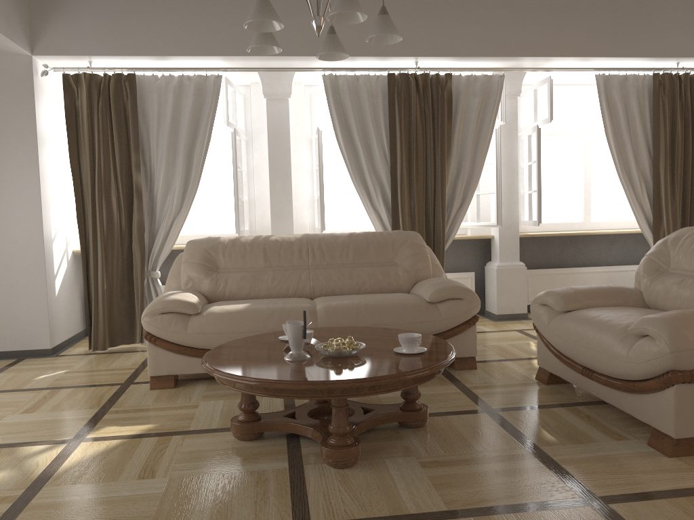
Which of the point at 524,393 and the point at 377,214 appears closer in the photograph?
the point at 524,393

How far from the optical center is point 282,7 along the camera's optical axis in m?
4.74

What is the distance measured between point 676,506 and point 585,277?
14.1 feet

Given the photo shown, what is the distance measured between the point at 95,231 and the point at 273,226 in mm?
1471

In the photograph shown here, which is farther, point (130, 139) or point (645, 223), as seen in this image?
point (645, 223)

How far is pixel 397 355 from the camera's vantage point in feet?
8.57

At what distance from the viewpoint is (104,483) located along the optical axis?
7.62ft

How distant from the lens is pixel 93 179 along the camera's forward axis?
475 centimetres

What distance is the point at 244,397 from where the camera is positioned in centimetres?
275

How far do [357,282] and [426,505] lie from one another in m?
2.29

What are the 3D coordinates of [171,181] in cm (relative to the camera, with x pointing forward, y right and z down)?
(492, -144, -65)

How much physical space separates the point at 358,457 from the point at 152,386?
1.72m

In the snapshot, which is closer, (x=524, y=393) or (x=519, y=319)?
(x=524, y=393)

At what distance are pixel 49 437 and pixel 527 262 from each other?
464 cm

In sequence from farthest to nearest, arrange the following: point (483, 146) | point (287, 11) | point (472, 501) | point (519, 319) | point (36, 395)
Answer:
point (519, 319)
point (483, 146)
point (287, 11)
point (36, 395)
point (472, 501)

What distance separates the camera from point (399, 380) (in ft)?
7.55

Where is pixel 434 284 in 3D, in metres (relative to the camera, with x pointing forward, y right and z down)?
(3.96, 0.57, 0.16)

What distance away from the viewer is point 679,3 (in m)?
5.15

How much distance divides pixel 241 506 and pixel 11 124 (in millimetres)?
3774

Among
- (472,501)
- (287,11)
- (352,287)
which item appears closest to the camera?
(472,501)

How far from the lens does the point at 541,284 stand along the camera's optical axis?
19.7 feet

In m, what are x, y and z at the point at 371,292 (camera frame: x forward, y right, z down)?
(4.29, 0.17, 0.23)

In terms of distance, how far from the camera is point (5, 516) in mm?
2077
